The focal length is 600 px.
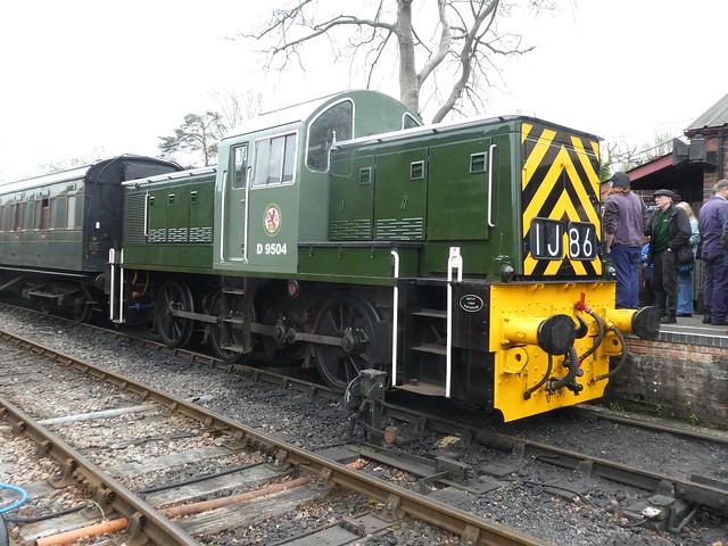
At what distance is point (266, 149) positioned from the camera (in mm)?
7379

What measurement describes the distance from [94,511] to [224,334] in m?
4.23

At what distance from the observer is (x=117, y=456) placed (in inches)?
205

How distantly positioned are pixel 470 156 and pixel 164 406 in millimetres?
4253

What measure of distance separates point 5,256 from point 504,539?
1651cm

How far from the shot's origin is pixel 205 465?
197 inches

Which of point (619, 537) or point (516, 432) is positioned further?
point (516, 432)

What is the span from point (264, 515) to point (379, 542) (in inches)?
33.5

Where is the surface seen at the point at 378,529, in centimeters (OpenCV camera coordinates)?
(9, 162, 382)

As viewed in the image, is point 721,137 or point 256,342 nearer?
point 256,342

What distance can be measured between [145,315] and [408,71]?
1073cm

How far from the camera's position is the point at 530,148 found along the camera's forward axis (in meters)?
5.46

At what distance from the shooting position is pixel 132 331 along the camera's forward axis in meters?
12.6

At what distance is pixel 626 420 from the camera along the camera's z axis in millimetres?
5867

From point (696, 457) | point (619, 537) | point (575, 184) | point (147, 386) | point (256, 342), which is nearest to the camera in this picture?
point (619, 537)

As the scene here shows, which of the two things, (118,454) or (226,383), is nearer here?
(118,454)

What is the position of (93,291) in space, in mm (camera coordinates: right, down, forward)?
(-5694, 396, 12727)

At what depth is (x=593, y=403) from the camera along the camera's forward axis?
6.82m

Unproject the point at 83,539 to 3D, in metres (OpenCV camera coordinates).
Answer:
(-1.72, 1.63, 3.70)

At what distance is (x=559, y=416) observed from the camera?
6.20 metres

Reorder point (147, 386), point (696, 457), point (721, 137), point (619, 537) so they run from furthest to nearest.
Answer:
1. point (721, 137)
2. point (147, 386)
3. point (696, 457)
4. point (619, 537)

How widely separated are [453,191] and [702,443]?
125 inches

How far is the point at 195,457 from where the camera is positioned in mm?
5195
